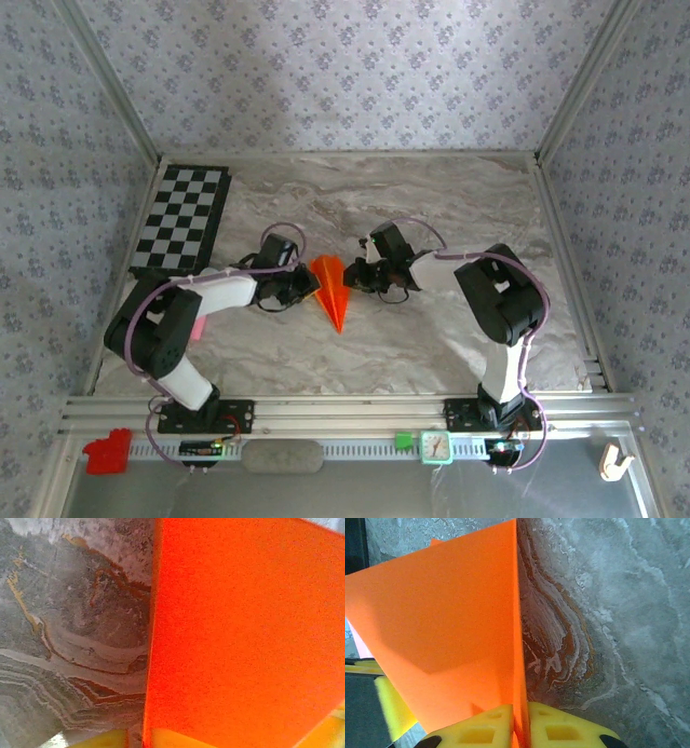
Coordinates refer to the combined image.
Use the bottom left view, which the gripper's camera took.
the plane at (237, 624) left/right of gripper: right
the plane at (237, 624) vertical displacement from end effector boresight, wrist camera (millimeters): 33 up
